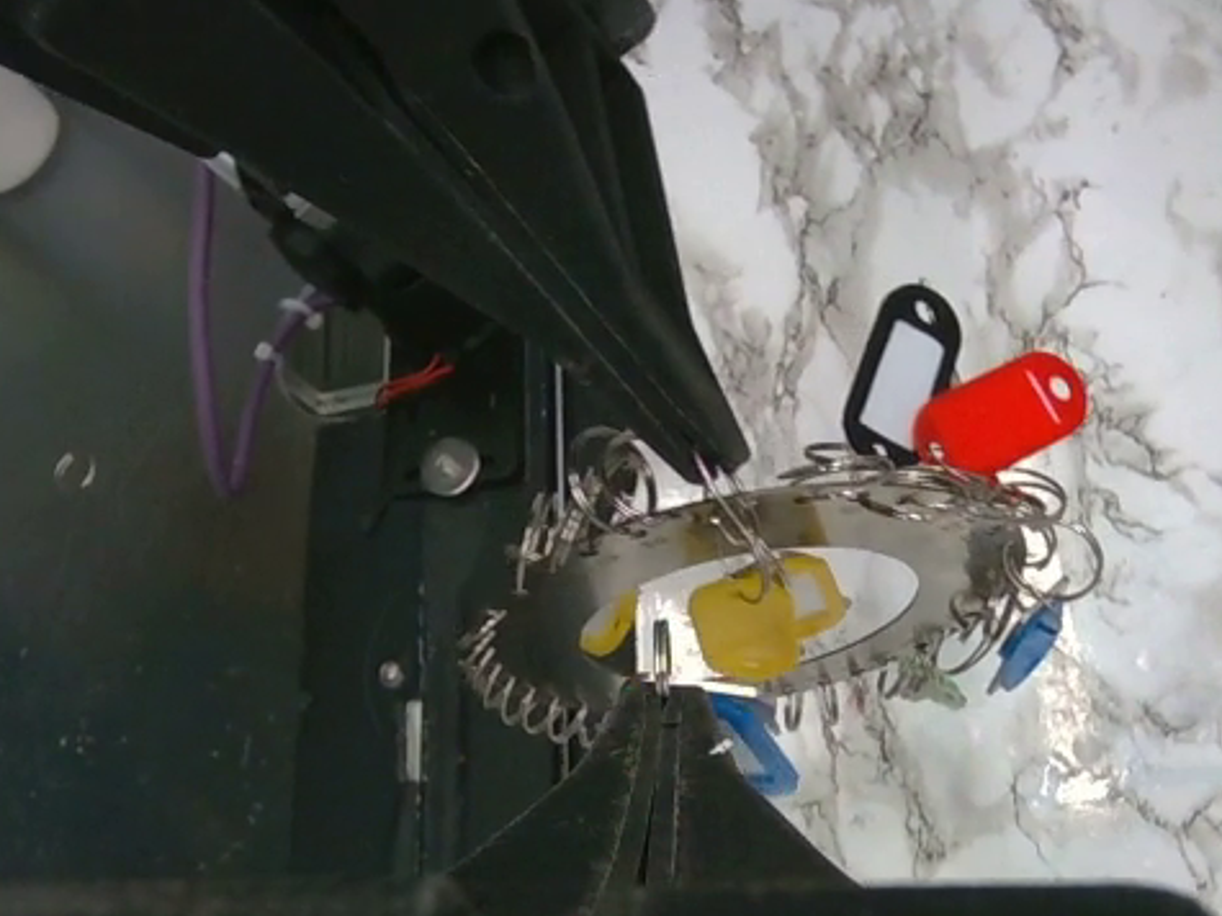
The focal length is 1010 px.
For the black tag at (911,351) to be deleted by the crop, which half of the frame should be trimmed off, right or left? right
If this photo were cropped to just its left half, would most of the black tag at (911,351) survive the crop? no
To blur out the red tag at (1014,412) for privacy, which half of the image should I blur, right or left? right
